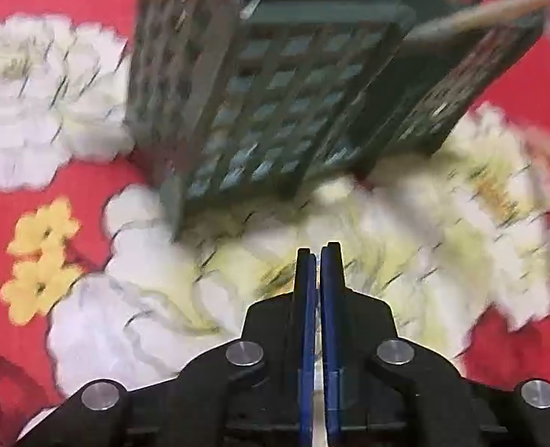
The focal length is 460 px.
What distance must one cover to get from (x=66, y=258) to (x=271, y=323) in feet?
0.330

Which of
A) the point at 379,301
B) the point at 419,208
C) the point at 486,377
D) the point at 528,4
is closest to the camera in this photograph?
the point at 379,301

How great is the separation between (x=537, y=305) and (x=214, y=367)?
0.702 ft

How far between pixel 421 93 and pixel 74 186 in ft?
0.499

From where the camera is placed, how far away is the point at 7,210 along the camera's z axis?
15.8 centimetres

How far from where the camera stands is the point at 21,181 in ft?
0.541

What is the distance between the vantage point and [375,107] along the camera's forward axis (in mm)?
194

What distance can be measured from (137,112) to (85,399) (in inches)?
5.40

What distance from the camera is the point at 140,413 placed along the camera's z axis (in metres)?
0.074

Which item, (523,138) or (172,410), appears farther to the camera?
(523,138)

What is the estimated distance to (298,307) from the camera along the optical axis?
94 millimetres

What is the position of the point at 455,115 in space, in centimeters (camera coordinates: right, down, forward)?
(10.1, -5.9, 23.6)

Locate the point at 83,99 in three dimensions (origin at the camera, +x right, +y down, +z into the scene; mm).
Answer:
(-89, -54, 192)

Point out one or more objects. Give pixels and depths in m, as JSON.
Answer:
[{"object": "dark green slotted basket", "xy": [312, 85], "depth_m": 0.141}]

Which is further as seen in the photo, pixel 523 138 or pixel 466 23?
pixel 523 138

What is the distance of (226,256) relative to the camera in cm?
17.9

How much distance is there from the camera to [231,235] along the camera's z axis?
7.30 inches

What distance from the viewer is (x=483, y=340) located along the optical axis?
7.86 inches
